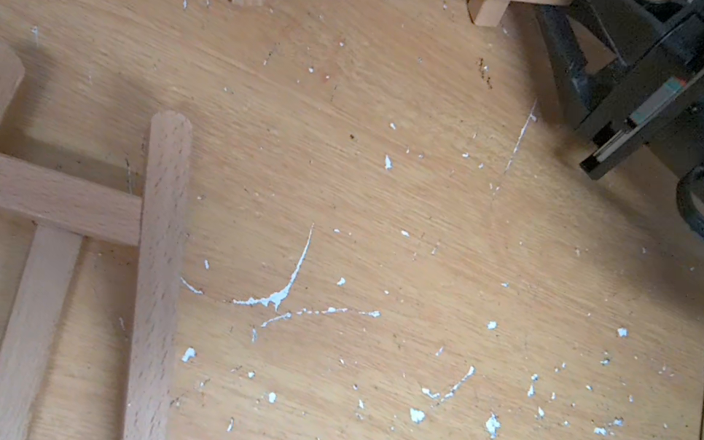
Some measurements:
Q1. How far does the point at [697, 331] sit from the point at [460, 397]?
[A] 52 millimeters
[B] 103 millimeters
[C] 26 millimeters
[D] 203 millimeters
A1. [D] 203 millimeters

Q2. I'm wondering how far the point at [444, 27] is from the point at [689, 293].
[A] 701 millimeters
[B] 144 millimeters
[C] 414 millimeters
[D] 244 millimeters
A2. [D] 244 millimeters

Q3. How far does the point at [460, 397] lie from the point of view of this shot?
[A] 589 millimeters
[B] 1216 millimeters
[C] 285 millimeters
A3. [C] 285 millimeters

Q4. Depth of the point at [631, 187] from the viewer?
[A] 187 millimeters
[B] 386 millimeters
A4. [B] 386 millimeters

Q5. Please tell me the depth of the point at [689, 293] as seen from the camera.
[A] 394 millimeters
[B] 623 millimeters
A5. [A] 394 millimeters

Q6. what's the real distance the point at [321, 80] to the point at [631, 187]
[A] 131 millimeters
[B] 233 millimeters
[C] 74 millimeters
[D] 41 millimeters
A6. [B] 233 millimeters

